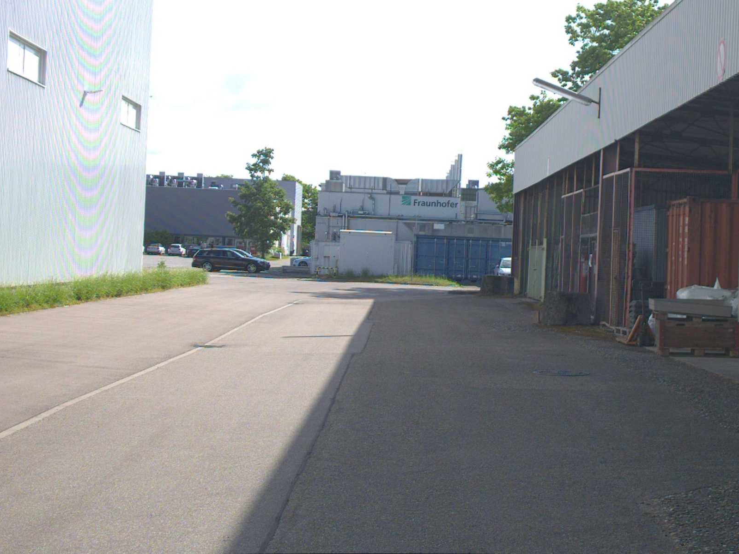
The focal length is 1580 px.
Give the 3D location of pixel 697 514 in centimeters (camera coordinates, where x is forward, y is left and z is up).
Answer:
(957, -198, -142)

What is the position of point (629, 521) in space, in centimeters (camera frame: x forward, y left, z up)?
(928, -152, -142)

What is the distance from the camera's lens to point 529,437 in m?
13.2

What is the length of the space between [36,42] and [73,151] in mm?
5160

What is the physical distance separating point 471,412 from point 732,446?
3.01 m

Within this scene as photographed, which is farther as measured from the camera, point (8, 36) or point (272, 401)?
point (8, 36)

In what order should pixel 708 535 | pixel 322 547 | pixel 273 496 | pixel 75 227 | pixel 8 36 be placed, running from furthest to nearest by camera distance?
pixel 75 227 > pixel 8 36 > pixel 273 496 > pixel 708 535 > pixel 322 547

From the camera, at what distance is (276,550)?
8056mm

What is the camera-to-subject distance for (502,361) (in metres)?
22.0

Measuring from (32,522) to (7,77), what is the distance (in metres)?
30.6

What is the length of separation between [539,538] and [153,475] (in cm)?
323

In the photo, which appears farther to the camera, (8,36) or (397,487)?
(8,36)

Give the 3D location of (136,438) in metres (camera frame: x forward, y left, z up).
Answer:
(12.88, 1.89, -1.31)

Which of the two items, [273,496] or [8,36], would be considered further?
[8,36]

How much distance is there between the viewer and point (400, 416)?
14.7 metres

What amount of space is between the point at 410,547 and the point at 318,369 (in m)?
12.1

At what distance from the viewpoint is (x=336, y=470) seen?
440 inches

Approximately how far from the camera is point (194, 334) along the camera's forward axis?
28.3 metres

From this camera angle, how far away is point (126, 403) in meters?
15.7

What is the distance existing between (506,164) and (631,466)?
60.5m

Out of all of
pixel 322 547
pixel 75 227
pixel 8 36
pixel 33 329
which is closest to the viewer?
pixel 322 547

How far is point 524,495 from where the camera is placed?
10.2 metres

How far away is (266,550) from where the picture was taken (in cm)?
808
